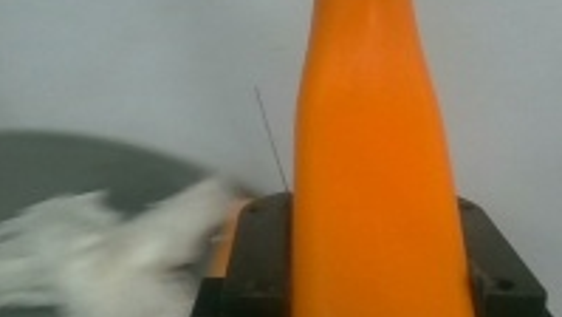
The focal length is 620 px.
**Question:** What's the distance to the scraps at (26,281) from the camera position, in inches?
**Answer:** 6.6 inches.

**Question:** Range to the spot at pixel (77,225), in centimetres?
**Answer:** 17.6 centimetres.

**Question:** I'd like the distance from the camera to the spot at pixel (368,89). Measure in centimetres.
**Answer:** 9.3 centimetres.

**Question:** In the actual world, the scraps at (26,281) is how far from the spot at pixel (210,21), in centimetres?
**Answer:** 10.2 centimetres.

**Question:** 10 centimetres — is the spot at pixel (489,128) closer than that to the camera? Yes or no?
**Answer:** No.

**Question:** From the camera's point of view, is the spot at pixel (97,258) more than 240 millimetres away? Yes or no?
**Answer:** No.

